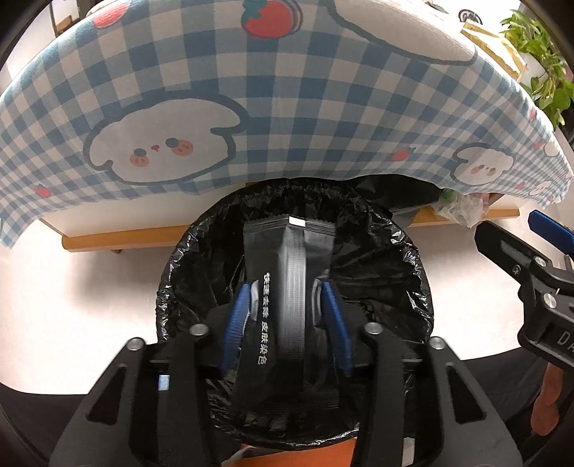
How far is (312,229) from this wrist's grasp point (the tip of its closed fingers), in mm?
42

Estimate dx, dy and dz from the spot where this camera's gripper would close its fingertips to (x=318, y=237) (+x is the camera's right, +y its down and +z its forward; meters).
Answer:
(0.020, -0.034, 0.000)

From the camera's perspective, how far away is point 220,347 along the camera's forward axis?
0.072 meters

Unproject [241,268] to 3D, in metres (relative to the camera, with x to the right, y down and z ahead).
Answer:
(-0.057, 0.043, 0.285)

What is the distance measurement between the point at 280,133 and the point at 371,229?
6.01 inches

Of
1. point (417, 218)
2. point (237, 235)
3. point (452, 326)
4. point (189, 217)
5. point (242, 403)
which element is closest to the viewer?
point (242, 403)

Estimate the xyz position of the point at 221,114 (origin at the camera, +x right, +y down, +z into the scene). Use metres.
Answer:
(-0.038, -0.071, 0.112)

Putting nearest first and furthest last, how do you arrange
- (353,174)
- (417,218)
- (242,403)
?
(242,403)
(353,174)
(417,218)

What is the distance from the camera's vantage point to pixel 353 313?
0.092 meters

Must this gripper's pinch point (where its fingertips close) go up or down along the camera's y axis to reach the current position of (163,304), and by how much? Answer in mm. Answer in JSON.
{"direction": "down", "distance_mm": 28}

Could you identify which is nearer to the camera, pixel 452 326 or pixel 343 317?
pixel 343 317

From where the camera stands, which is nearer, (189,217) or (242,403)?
(242,403)

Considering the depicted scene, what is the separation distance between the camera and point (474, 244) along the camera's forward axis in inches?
21.48

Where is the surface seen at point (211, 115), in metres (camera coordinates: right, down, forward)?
(-0.044, -0.071, 0.112)

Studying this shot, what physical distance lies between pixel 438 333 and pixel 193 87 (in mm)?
656

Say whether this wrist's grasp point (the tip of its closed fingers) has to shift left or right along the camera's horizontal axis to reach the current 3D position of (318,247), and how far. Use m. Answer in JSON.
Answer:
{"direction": "right", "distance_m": 0.020}

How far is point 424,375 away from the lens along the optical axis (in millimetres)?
56

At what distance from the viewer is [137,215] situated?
0.253 meters

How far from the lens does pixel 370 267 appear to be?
262 mm

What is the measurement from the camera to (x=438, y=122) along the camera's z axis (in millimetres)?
125

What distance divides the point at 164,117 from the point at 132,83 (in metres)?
0.032

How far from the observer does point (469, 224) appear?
32.5 centimetres

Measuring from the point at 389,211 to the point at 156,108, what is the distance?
0.319 metres

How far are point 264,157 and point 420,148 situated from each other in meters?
0.139

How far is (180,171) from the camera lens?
0.153 m

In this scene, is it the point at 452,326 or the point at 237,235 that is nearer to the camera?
the point at 237,235

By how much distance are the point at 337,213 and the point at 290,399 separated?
0.203 metres
